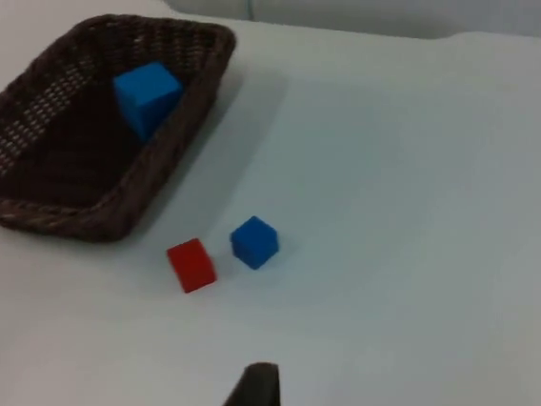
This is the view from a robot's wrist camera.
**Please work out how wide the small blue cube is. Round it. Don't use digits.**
Four centimetres.

